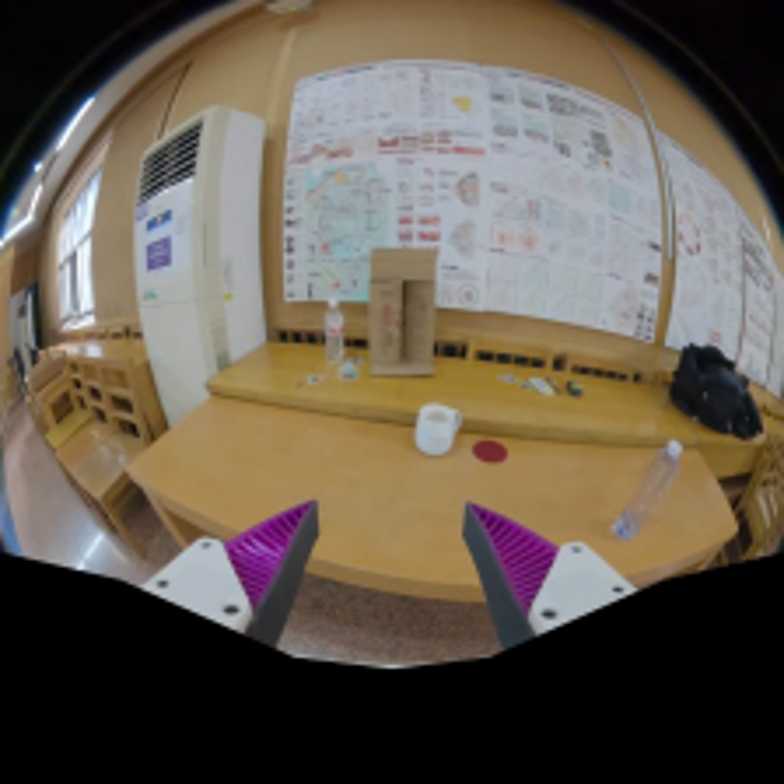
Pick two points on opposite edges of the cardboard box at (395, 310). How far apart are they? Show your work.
Actual size ≈ 21.5 cm
Edges: (369, 310), (432, 312)
Size in the image = √((432 - 369)² + (312 - 310)²) = 63 px
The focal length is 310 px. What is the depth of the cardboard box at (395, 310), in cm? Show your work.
Distance = focal length × actual size / size in the image = 310 × 21.5 / 63 = 105.8 cm
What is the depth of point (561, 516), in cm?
52.7
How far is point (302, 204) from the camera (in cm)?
106.4
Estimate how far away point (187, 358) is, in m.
1.003
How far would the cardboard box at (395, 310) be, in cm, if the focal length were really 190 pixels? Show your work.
Distance = focal length × actual size / size in the image = 190 × 21.5 / 63 = 64.8 cm
